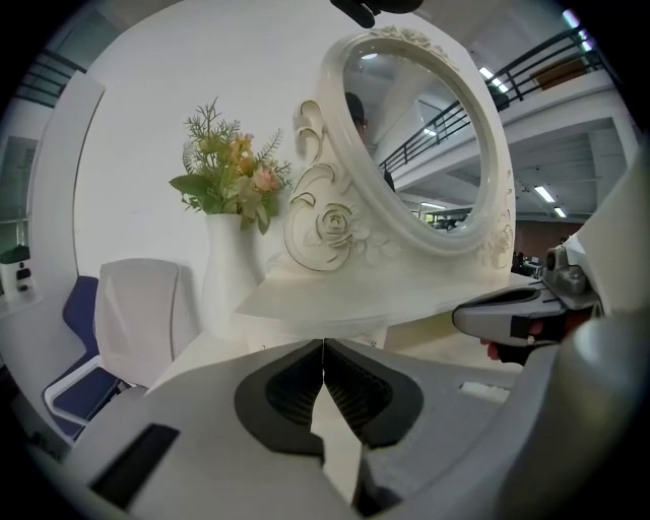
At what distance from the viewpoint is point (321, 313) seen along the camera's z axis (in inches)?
5.96

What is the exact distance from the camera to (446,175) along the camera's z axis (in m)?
2.72

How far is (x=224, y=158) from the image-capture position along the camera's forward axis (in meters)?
0.15

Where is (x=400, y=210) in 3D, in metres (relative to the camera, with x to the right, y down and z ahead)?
(0.132, -0.086, 0.242)

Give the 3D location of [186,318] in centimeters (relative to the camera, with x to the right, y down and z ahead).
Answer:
(-33.4, 14.0, 28.4)

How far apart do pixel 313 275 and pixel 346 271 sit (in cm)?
6.0

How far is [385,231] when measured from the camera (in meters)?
0.26

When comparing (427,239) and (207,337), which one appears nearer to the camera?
(207,337)

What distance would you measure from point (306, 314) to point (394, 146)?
17.206 feet

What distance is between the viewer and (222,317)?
0.19 m

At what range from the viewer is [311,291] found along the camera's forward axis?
215mm

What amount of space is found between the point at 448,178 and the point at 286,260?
4.45m

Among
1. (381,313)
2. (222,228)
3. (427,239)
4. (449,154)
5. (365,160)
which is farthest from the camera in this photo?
(449,154)

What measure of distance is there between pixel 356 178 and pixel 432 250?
0.20m

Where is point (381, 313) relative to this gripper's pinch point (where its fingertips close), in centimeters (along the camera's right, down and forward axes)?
(5.1, 0.1, 3.9)

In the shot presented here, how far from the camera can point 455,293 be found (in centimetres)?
19.8

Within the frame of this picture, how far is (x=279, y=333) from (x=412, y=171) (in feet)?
14.91

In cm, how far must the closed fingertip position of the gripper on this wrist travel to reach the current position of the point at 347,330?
3.1

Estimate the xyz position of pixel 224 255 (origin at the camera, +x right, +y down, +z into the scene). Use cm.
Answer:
(-14.4, -0.7, 19.9)

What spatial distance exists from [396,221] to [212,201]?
27.4 cm

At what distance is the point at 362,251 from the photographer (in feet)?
0.87

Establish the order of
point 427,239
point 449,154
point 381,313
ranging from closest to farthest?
point 381,313 → point 427,239 → point 449,154

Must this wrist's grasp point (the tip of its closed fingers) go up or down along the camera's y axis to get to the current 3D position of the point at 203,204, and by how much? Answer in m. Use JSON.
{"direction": "up", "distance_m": 0.115}

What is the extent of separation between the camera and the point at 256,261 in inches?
11.16

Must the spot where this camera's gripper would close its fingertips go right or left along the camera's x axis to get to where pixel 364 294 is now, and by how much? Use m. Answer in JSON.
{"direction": "right", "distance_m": 0.048}

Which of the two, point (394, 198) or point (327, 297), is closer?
point (327, 297)
